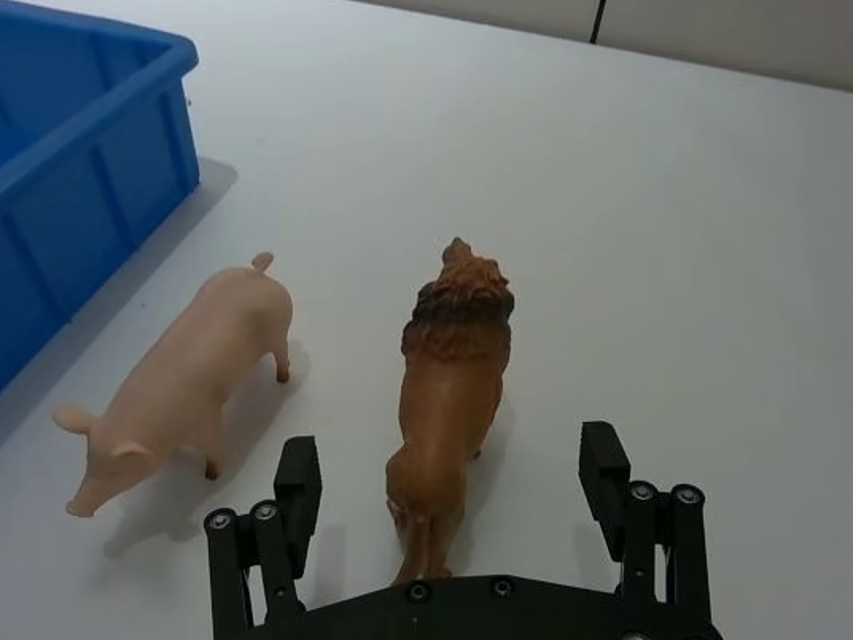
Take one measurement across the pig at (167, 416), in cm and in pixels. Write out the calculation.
Actual span: about 8.7 cm
Endpoints: (67, 504), (291, 308)
Span in the image = sqrt((291 - 67)^2 + (504 - 308)^2) = 298 px
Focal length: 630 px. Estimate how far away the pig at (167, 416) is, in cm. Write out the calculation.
Depth = focal length * actual span / span in the image = 630 * 8.7 / 298 = 18.4 cm
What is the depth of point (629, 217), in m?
0.328
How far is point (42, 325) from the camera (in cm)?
23.5
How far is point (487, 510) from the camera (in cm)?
20.7
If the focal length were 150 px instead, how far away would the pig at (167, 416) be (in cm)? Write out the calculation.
Depth = focal length * actual span / span in the image = 150 * 8.7 / 298 = 4.4 cm
